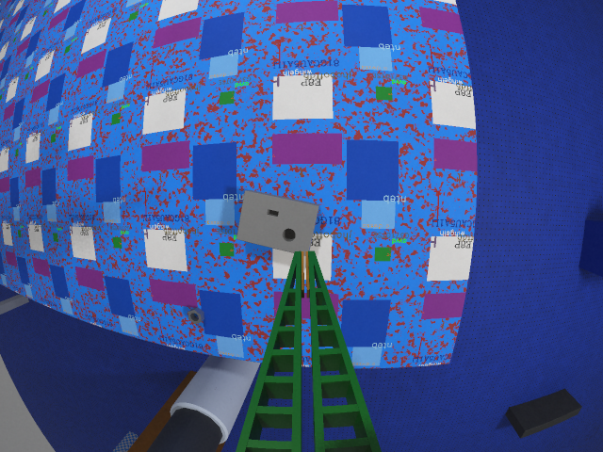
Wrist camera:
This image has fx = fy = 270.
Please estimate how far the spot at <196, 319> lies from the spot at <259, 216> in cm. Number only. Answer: 14
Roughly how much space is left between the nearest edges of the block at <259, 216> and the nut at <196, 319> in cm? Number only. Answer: 10
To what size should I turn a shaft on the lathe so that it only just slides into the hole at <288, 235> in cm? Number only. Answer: 1
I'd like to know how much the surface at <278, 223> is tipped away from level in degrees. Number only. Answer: 0
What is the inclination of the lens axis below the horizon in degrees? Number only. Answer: 80
